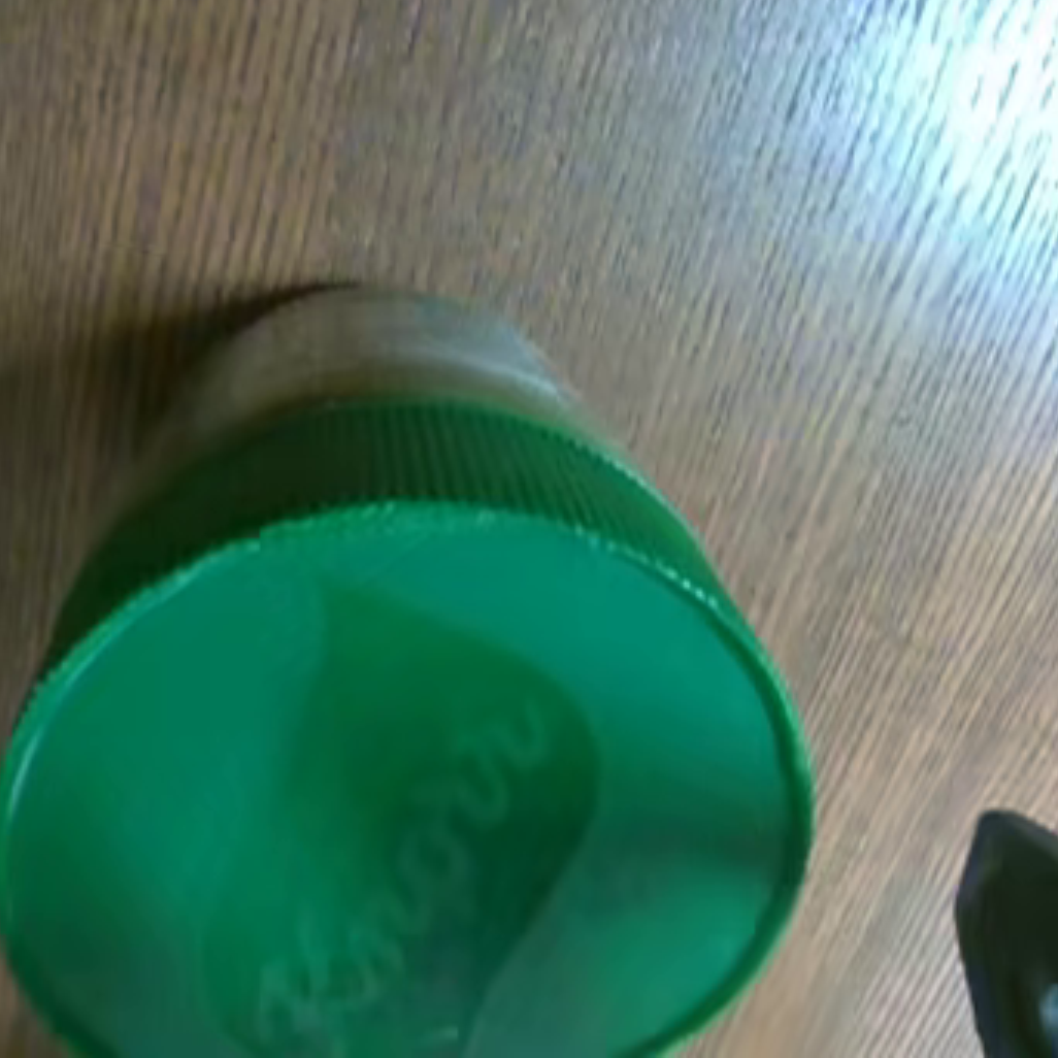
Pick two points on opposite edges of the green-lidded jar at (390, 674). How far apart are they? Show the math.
True size ≈ 5.4 cm
Edge pixels: (44, 674), (774, 674)
Size in pixels = 774 − 44 = 730 px
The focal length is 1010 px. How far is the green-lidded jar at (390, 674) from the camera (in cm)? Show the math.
Depth = focal length × true size / size in pixels = 1010 × 5.4 / 730 = 7.5 cm
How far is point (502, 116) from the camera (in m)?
0.138
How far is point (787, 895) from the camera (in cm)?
8.5
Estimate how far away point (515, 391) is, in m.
0.099
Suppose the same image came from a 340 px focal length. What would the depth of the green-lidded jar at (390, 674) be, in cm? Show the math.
Depth = focal length × true size / size in pixels = 340 × 5.4 / 730 = 2.5 cm
